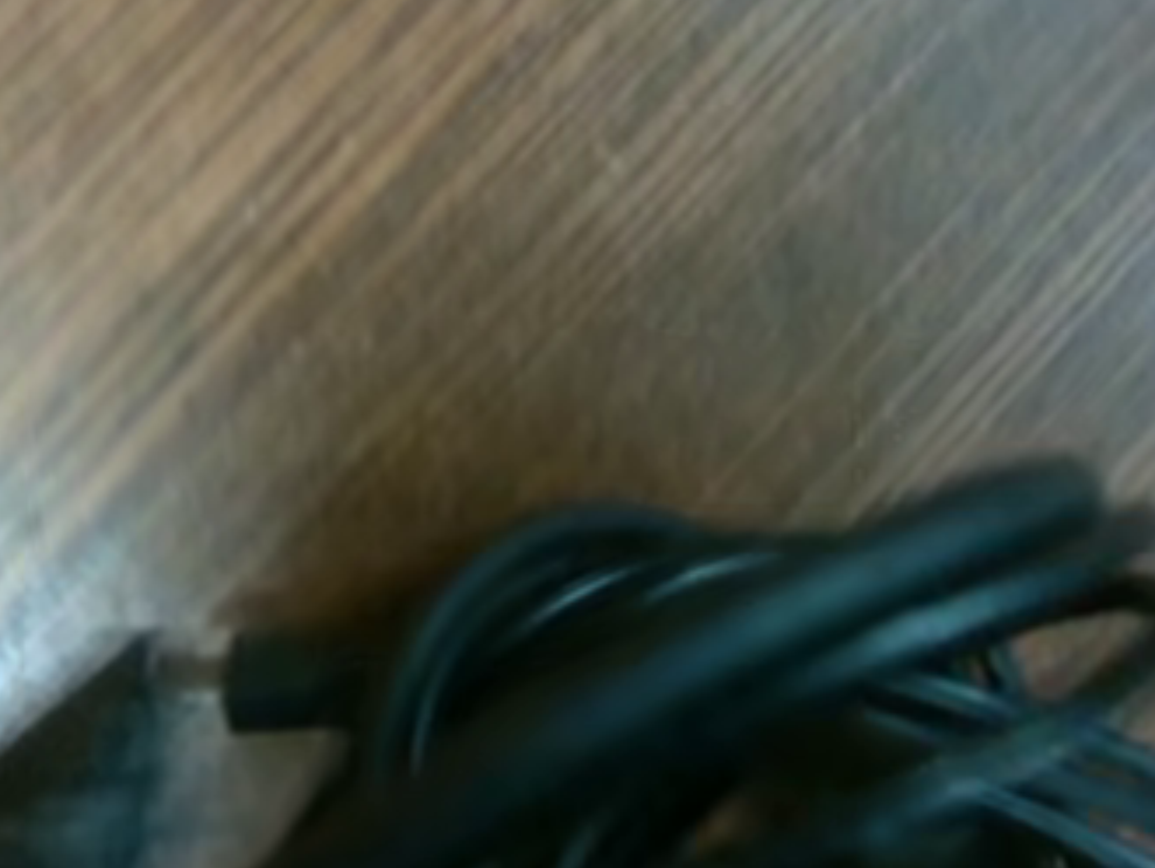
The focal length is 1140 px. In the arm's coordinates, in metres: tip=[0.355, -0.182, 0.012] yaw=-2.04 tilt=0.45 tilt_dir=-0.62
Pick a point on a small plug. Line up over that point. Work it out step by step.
Small plug: at (271, 684)
Going straight down, the gripper lands at: (456, 655)
Gap right in the image ≈ -0.018 m
Gap up in the image ≈ -0.006 m
Image right, in the arm's axes = (cos(yaw), sin(yaw)) = (cos(-2.04), sin(-2.04)) = (-0.452, -0.892)
Image up, in the arm's axes = (-sin(yaw), cos(yaw)) = (0.892, -0.452)
Move = gap right * image right + gap up * image up = -0.018 * (-0.452, -0.892) + (-0.006) * (0.892, -0.452) = (0.003, 0.019) m
Goal = tip + move = (0.355, -0.182) + (0.003, 0.019) = (0.358, -0.163) m
Distance to move = sqrt(0.003^2 + 0.019^2) = 0.019 m
Lined up already (within 0.02 m)? 0.019 < 0.02, so yes
